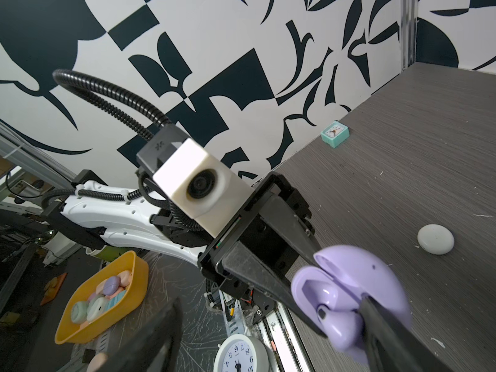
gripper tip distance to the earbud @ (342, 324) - 0.032m
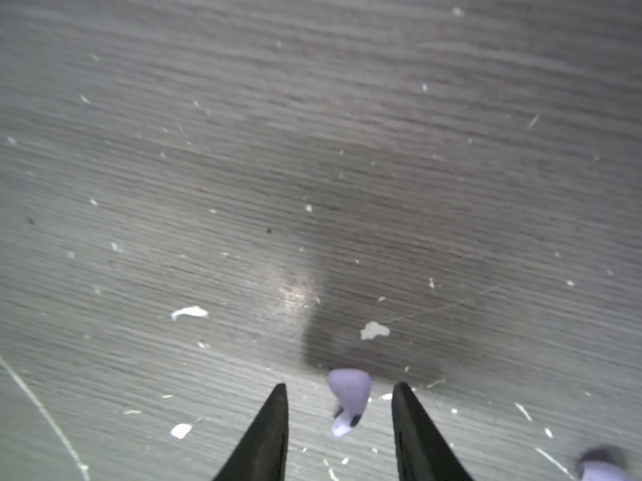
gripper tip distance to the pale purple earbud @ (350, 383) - 0.011m
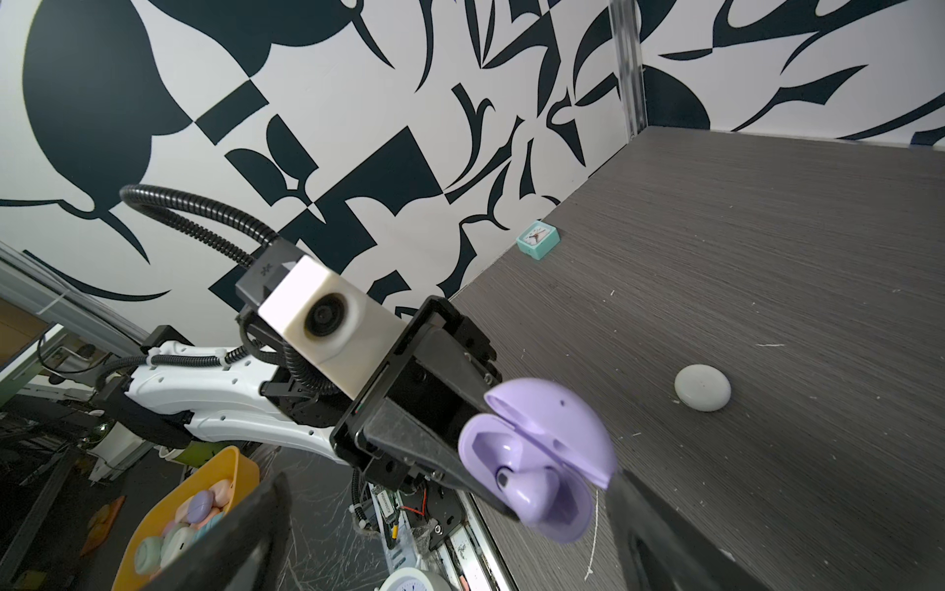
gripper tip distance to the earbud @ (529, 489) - 0.026m
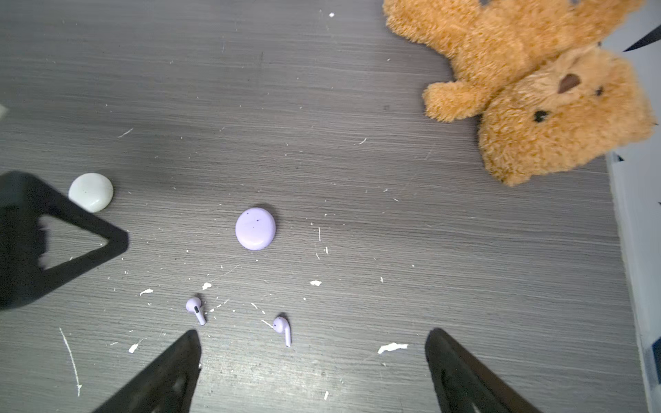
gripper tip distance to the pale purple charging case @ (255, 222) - 0.204m
